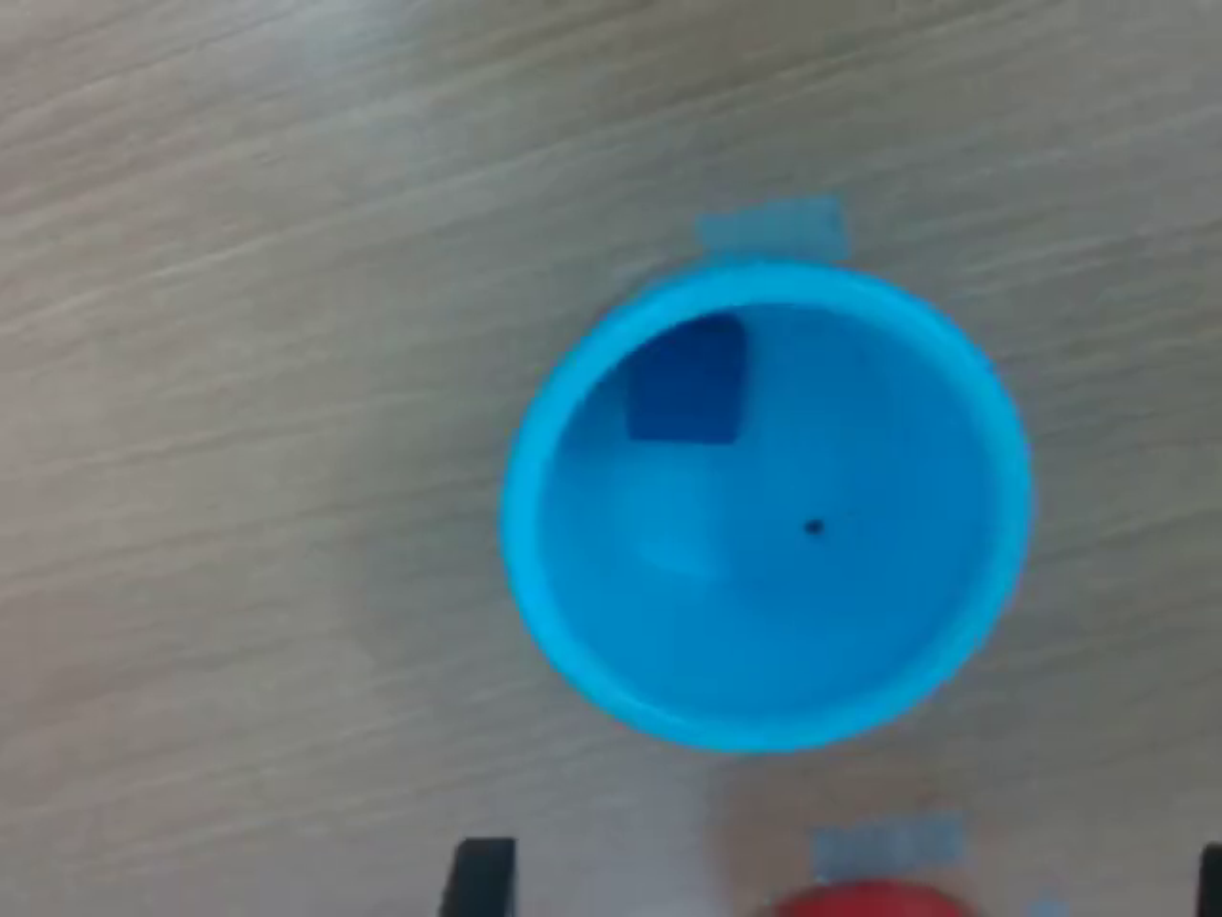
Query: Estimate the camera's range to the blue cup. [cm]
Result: roughly 29.5 cm
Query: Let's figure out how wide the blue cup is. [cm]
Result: roughly 10.2 cm
